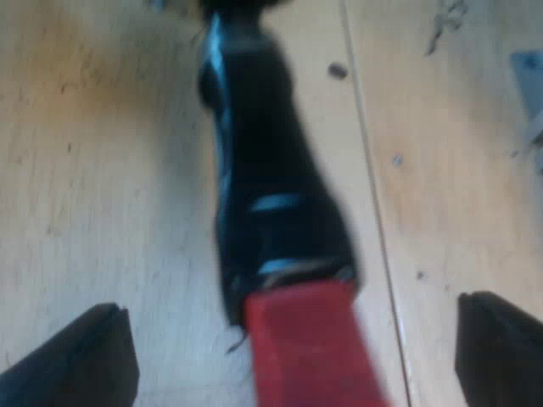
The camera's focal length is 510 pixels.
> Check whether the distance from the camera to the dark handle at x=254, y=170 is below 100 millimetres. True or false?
false
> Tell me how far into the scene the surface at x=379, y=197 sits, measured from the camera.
approximately 297 millimetres
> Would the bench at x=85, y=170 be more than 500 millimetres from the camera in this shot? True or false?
false
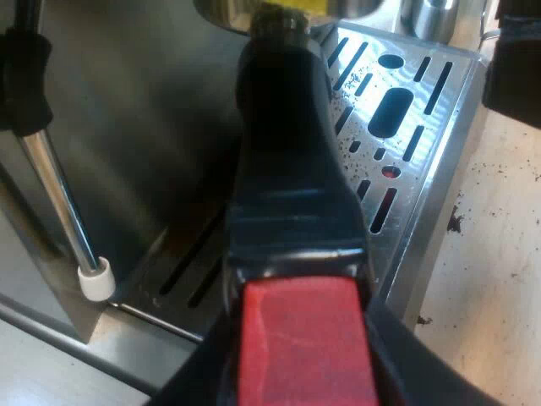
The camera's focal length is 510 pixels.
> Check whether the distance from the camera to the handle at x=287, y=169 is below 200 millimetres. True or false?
true
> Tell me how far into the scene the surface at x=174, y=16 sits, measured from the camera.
approximately 218 millimetres
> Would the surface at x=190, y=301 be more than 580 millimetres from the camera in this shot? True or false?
false
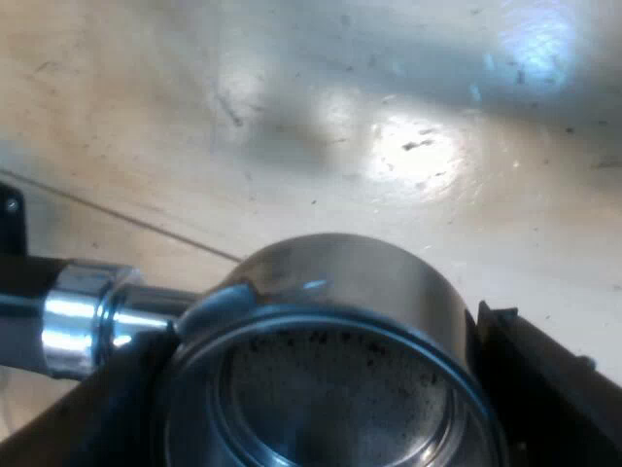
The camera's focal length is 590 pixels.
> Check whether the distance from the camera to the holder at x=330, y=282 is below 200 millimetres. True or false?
true
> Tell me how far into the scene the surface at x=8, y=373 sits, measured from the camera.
approximately 428 millimetres
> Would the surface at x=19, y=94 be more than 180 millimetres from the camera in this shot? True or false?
true
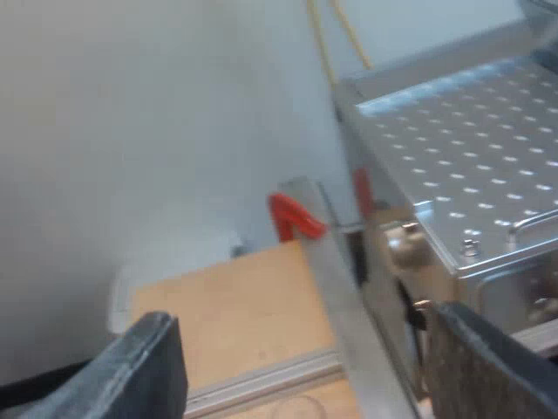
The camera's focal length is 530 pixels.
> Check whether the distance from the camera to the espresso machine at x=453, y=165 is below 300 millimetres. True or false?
false
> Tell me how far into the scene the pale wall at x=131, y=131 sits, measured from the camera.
approximately 774 millimetres
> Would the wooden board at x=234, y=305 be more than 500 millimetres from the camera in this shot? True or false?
true
